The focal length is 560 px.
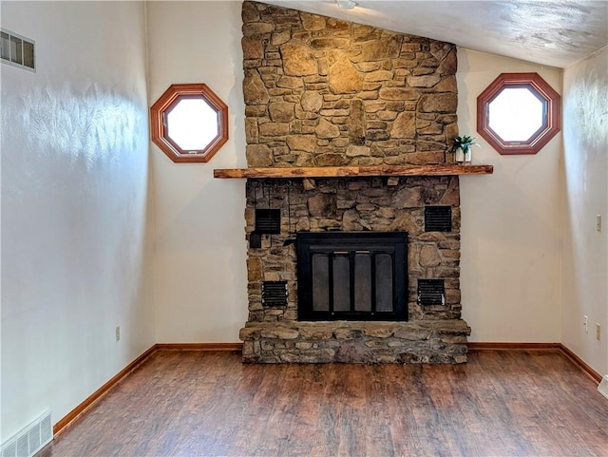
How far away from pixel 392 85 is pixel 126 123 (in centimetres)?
233

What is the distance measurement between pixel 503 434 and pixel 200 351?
290 cm

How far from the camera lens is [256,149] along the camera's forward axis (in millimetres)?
5082

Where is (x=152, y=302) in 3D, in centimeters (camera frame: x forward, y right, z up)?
(523, -142, -70)

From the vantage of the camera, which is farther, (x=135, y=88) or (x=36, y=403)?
(x=135, y=88)

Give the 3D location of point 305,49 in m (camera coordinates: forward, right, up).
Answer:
(5.01, 0.01, 1.61)

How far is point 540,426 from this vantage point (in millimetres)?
3445

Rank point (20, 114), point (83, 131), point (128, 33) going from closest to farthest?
point (20, 114), point (83, 131), point (128, 33)

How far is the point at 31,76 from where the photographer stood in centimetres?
319

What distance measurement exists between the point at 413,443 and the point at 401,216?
2.26m

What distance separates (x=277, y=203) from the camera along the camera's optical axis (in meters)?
5.09

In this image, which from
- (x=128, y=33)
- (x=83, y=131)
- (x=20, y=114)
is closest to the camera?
(x=20, y=114)

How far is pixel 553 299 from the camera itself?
5.05 metres

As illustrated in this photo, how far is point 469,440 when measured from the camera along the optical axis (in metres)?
3.27

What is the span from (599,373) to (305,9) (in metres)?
3.78

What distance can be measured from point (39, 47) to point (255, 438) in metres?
2.64

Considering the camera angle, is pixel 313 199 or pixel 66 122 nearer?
pixel 66 122

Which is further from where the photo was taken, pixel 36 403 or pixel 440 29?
pixel 440 29

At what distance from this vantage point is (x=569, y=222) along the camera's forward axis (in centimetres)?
480

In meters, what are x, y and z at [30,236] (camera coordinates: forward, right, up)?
(3.12, -1.53, -0.04)

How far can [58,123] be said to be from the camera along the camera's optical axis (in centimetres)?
346

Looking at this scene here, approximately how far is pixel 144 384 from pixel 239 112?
8.24 feet

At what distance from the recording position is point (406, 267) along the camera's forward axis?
16.5 feet
